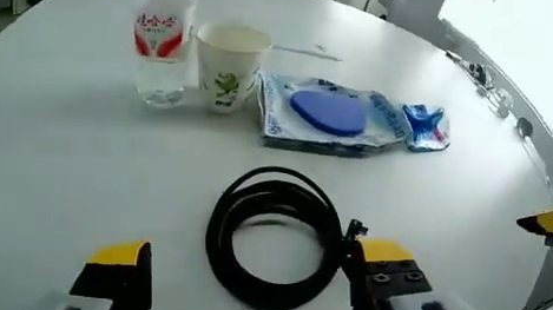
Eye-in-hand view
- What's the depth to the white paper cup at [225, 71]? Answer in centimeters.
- I'd estimate 21.8 cm.
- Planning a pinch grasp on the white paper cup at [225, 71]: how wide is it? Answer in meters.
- 0.056 m or so.
